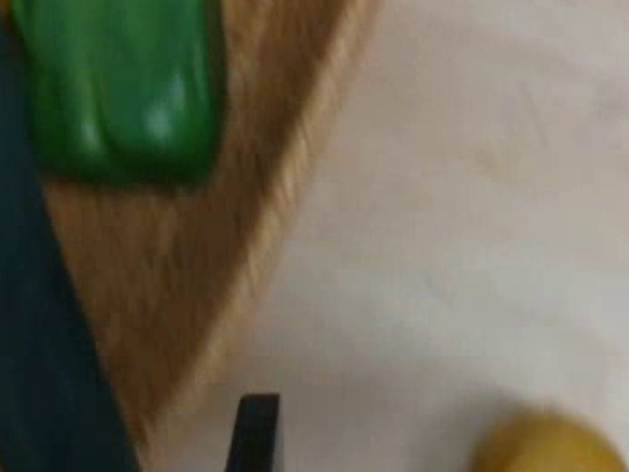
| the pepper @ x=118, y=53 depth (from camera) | 34.3 cm. |
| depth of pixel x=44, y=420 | 28.7 cm. |
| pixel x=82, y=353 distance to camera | 29.8 cm. |
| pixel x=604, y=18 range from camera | 43.6 cm. |
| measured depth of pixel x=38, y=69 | 34.5 cm. |
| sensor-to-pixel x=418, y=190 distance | 41.9 cm. |
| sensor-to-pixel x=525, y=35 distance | 43.5 cm. |
